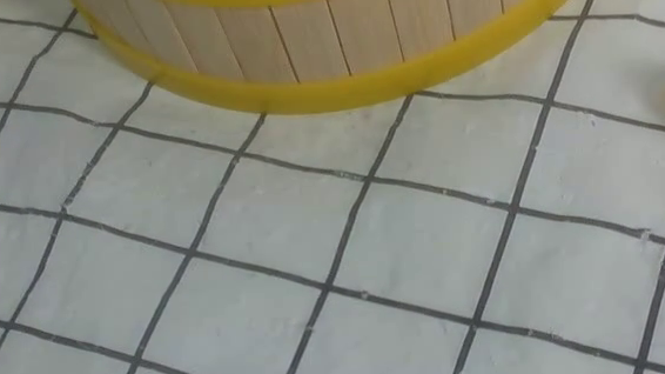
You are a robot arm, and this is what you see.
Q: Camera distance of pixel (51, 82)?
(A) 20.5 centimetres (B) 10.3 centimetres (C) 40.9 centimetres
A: (C)
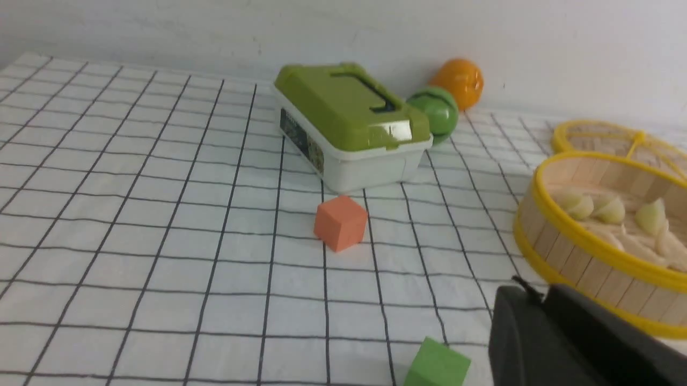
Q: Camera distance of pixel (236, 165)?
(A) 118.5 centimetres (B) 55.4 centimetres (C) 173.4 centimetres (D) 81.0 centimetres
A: (B)
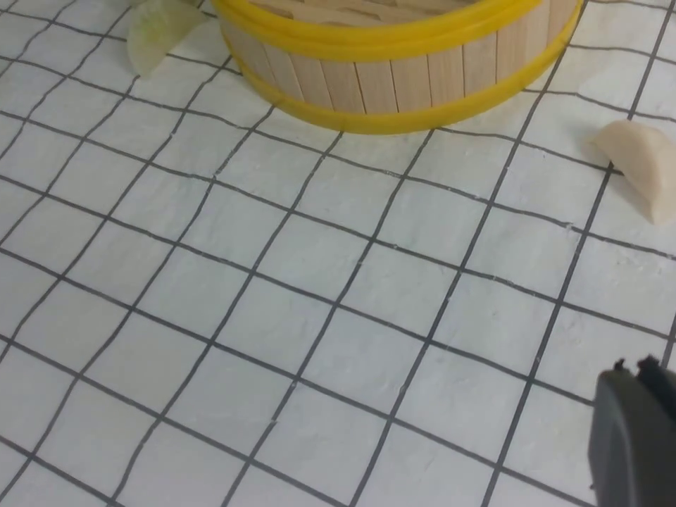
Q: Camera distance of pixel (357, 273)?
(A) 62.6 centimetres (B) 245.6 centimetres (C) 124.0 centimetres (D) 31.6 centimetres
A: (D)
